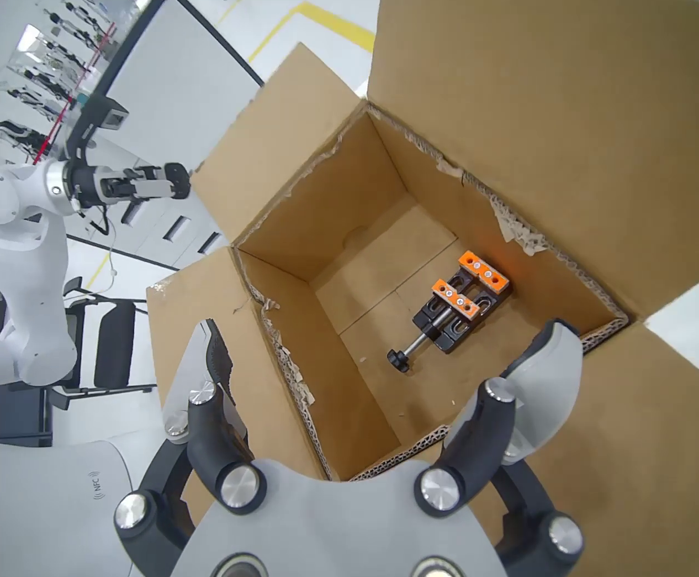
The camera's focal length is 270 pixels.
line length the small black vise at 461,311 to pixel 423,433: 6.0 inches
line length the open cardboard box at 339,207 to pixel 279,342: 7.9 inches
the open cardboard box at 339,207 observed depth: 14.7 inches
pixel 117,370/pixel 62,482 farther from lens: pixel 117,370
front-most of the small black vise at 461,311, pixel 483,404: pixel 483,404
